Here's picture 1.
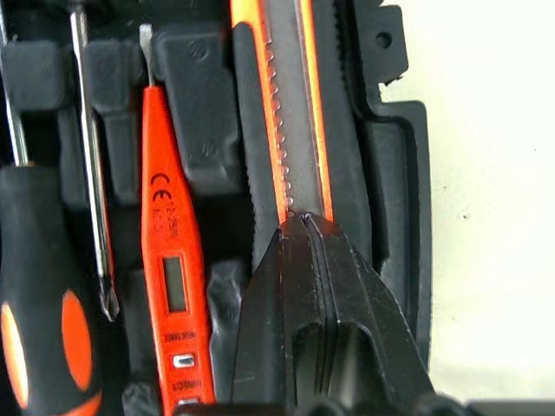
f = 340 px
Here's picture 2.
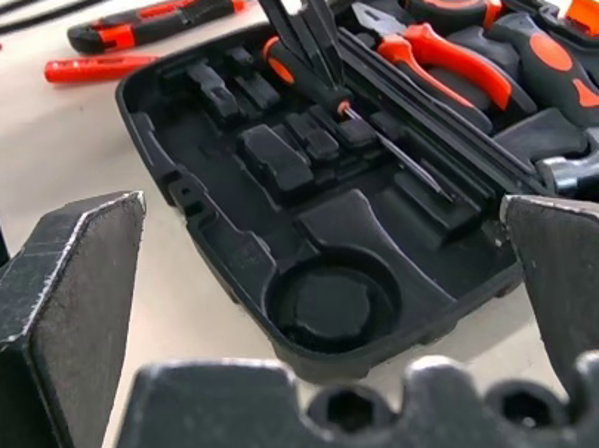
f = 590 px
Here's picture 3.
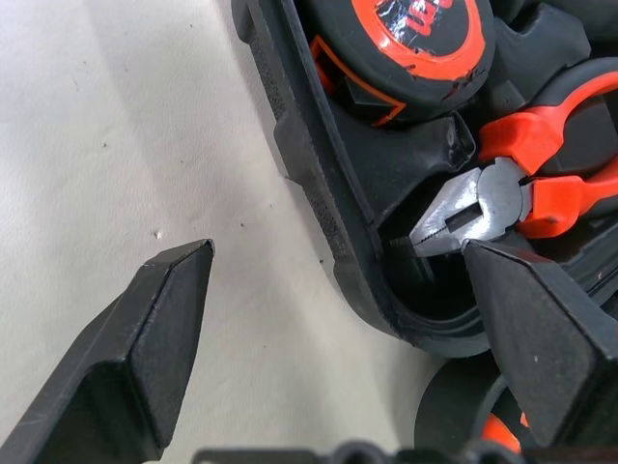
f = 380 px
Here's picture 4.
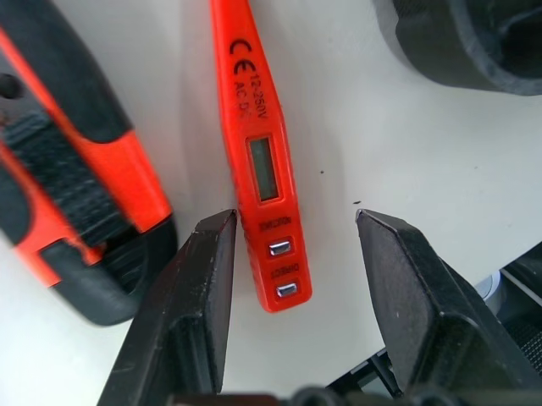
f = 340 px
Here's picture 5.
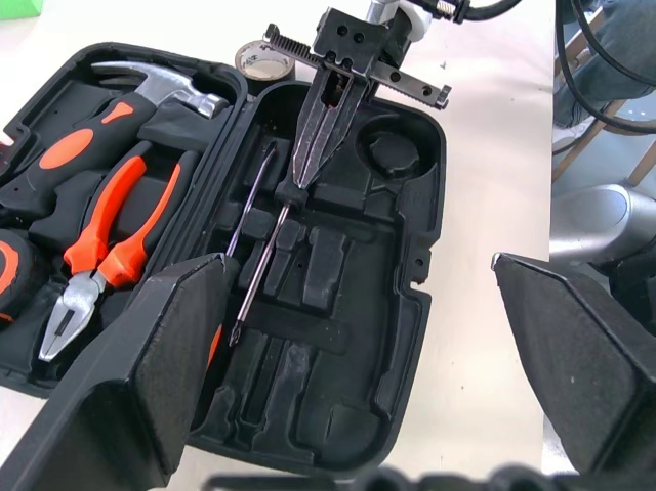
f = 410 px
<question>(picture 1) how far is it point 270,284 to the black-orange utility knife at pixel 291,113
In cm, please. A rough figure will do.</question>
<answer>5</answer>
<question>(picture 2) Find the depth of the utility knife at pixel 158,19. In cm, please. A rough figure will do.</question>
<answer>42</answer>
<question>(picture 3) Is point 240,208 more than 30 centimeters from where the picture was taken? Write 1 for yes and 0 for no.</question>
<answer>0</answer>
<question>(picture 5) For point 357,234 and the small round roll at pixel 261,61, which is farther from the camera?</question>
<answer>small round roll at pixel 261,61</answer>
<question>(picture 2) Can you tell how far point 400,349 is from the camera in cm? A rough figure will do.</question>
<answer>23</answer>
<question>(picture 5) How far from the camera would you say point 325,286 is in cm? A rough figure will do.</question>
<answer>23</answer>
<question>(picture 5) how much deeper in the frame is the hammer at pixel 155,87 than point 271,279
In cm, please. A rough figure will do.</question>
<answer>6</answer>
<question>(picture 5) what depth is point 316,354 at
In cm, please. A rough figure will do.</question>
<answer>22</answer>
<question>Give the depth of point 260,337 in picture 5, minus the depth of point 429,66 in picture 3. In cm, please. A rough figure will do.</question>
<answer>12</answer>
